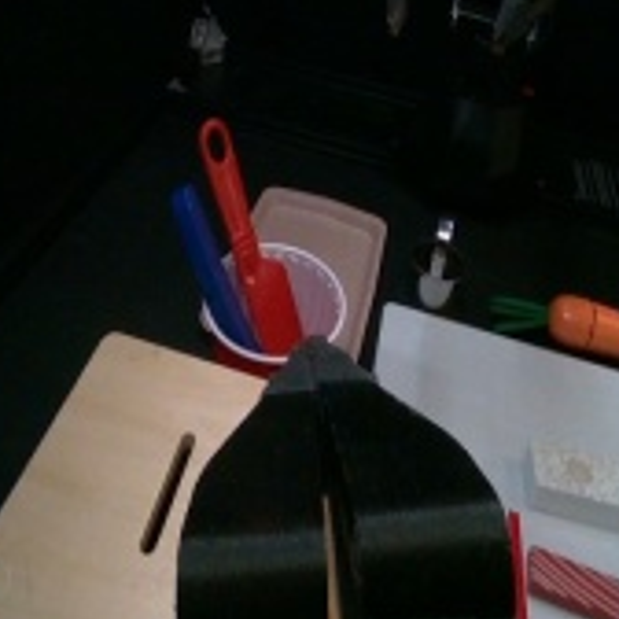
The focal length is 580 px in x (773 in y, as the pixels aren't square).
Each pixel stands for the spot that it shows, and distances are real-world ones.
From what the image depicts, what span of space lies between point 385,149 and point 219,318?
457 mm

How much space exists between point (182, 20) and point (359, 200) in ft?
1.155

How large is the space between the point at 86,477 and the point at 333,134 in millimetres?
575

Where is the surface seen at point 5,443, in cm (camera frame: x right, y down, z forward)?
(-24.1, 8.0, 45.4)

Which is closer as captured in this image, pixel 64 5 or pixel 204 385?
pixel 204 385

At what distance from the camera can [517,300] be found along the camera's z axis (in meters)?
0.613

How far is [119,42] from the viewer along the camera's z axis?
0.692m

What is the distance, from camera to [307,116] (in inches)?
32.50

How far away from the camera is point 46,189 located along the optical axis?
0.611 m

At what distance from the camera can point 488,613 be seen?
7.3cm

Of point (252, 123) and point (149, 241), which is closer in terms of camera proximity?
point (149, 241)

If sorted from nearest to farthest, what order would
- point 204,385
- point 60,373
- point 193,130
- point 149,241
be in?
point 204,385 < point 60,373 < point 149,241 < point 193,130

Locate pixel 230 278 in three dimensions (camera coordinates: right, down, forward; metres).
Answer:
(-0.061, -0.018, 0.441)

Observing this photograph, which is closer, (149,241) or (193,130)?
(149,241)

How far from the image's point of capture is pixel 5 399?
479 millimetres

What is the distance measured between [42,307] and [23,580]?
31.9 cm

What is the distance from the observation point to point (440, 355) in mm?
568

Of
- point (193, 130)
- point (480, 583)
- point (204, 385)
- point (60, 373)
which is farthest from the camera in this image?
point (193, 130)

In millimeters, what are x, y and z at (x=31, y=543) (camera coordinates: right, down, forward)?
(-135, 85, 280)

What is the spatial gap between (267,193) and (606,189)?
46.9 centimetres

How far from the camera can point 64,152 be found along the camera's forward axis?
630 millimetres

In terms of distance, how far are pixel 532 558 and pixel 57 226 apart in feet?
2.049

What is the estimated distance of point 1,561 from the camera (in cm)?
27.3
